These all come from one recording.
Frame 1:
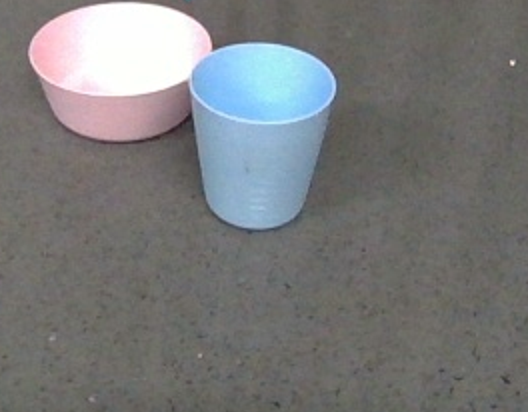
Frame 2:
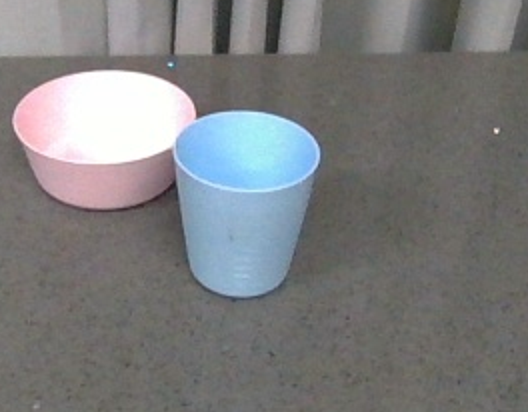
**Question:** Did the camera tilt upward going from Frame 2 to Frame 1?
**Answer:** no

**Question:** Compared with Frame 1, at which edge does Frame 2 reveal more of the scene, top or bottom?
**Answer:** top

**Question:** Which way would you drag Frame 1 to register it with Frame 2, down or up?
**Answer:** down

